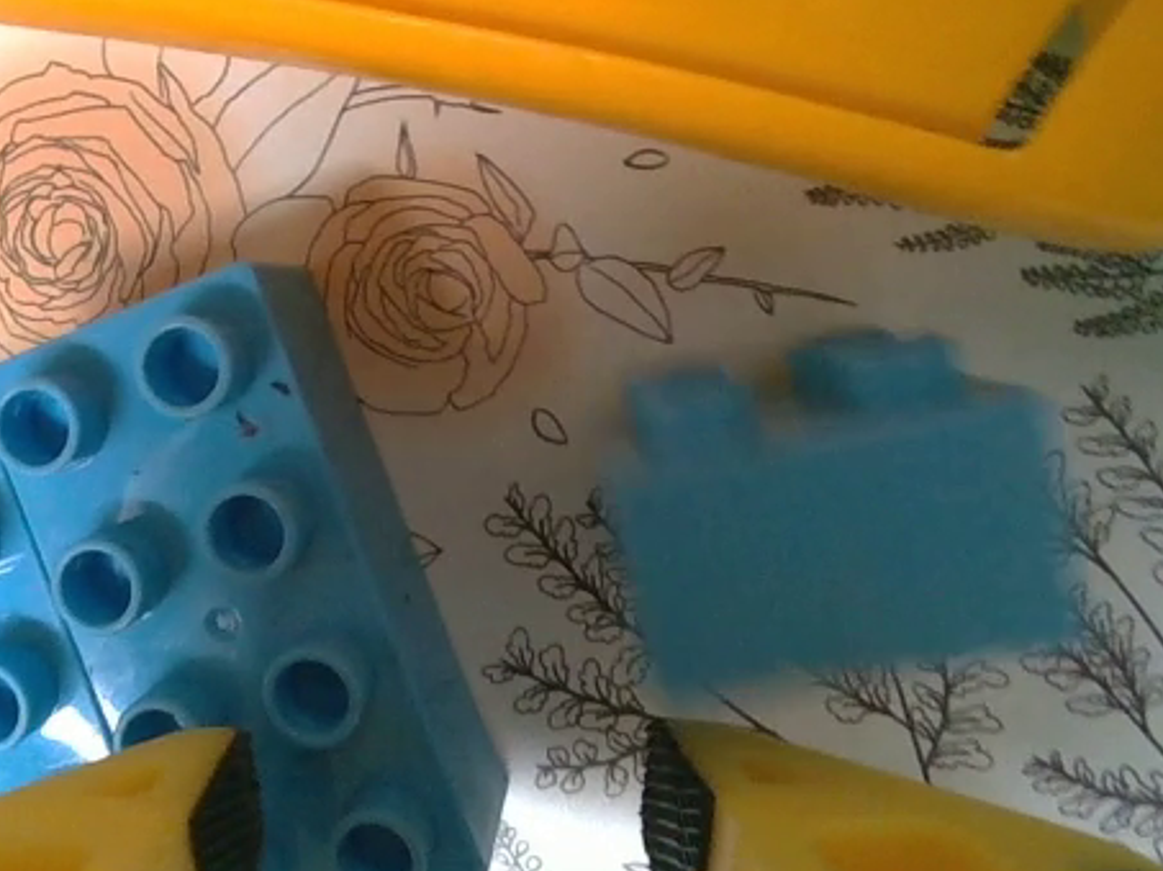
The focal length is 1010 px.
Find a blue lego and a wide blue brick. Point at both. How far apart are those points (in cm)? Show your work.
Blue lego: pixel (869, 520), depth: about 7.2 cm
Wide blue brick: pixel (183, 443), depth: about 9.5 cm
Offset in the image plane: about 5.6 cm
Depth offset = 9.5 - 7.2 = 2.3 cm
Total distance = sqrt(offset in the image plane^2 + depth offset^2) = sqrt(5.6^2 + 2.3^2) = 6.1 cm
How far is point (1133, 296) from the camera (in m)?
0.098
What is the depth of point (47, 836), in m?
0.070
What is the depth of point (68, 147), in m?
0.115
